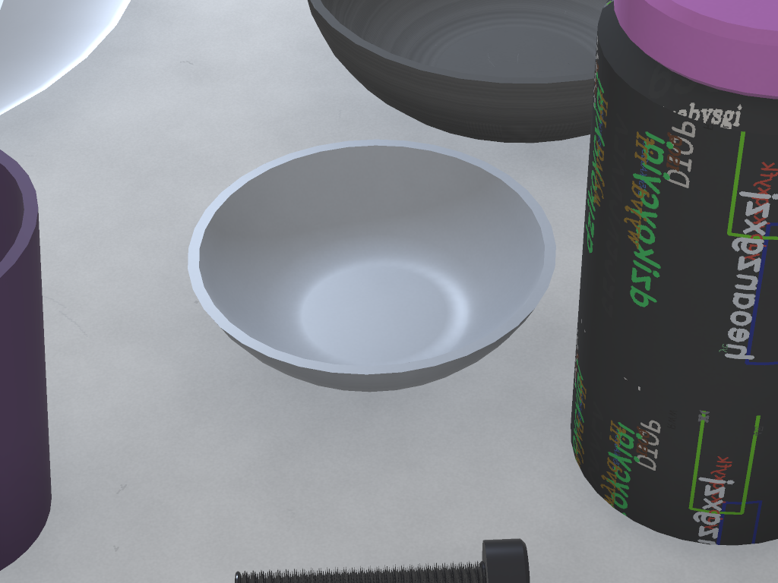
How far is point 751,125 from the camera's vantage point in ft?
1.064

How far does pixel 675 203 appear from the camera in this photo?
343 millimetres

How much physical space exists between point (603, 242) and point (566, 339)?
99 mm

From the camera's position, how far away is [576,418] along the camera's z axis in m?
0.416

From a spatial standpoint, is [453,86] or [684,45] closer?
[684,45]

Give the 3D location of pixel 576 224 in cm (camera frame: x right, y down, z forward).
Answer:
(5.5, -2.0, 50.3)

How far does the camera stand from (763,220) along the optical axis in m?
0.337

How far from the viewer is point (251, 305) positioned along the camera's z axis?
1.523 ft

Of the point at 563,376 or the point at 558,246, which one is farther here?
the point at 558,246

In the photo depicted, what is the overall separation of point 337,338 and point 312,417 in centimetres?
2.7

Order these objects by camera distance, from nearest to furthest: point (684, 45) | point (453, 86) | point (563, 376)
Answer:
point (684, 45), point (563, 376), point (453, 86)

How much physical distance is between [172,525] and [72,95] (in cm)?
19.5

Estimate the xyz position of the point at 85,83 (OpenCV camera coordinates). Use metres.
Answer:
(-0.101, -0.069, 0.565)

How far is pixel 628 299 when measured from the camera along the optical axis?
36.8 centimetres

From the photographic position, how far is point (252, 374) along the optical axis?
0.457 metres

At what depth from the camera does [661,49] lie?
1.078 ft

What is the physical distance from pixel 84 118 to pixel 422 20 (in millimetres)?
118

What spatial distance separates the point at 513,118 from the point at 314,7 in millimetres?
71

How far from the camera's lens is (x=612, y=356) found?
38.3 cm

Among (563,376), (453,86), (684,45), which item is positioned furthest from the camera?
(453,86)

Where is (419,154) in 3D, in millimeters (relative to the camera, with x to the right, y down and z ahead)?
(9, -39, 487)

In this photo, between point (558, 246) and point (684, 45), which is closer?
point (684, 45)

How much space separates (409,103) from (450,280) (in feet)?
0.192
